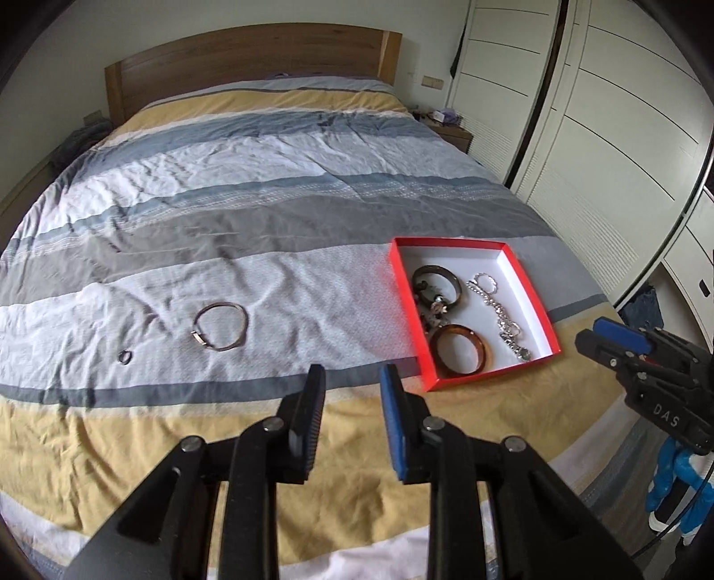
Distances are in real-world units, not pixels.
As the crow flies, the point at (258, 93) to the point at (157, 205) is 940 millimeters.
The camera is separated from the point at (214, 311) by 306 millimeters.
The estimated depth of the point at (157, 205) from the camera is 438 millimeters.
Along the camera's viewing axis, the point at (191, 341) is 274 millimeters out.
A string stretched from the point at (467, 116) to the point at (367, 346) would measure 1913 millimeters.
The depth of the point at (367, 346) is 302 millimeters.
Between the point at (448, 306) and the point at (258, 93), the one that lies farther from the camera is the point at (258, 93).
